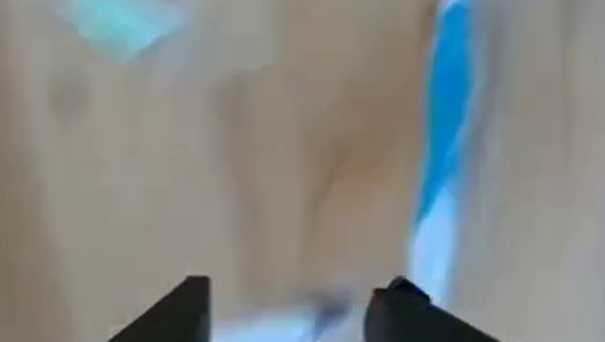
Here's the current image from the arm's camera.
What depth would a depth sensor at the camera report for pixel column 146, row 335? A rough figure will do. Tell me briefly. The camera is 78 millimetres from pixel column 146, row 335.
Pixel column 84, row 318 or the toothbrush near column 443, row 100, which one's closer? Tell me briefly. Pretty sure it's the toothbrush near column 443, row 100.
How far do you reckon the toothbrush near column 443, row 100 is from pixel column 575, row 117? A rough figure will do. Tell me briefly. About 36 millimetres apart.
Estimate the camera's range to pixel column 560, row 258. A rough figure will do. Tell me briefly. About 195 millimetres from the camera.
I need the actual distance from pixel column 146, row 335 to pixel column 560, row 258, not the on-screen one. A rough figure will do. Tell me briefly. Around 153 millimetres, point to point.
Estimate, in the real 3D scene, the distance from pixel column 512, row 304 to pixel column 84, row 318. A rough figure will do. Tell me briefly. 151 millimetres or so.
